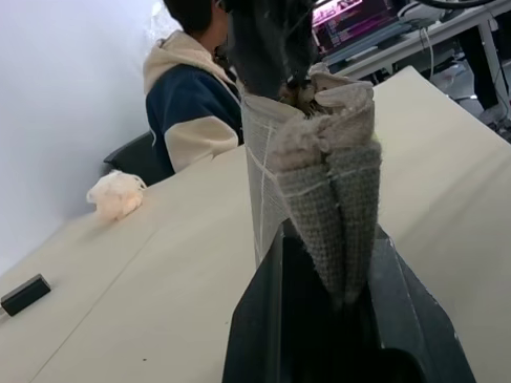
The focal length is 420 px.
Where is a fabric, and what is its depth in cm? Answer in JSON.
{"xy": [193, 110], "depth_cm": 85.6}
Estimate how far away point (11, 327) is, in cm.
44.8
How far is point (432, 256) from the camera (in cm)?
23.5
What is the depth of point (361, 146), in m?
0.064
